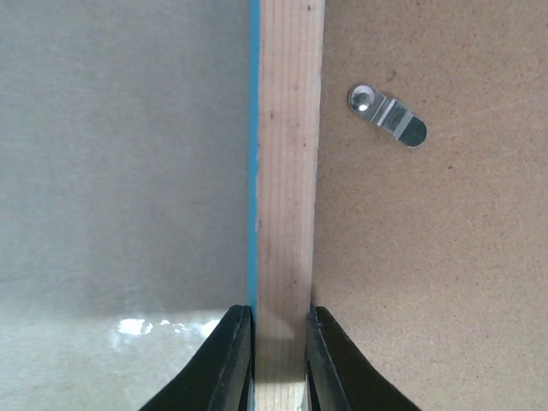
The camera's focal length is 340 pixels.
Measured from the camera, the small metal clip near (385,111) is 91 millimetres away.
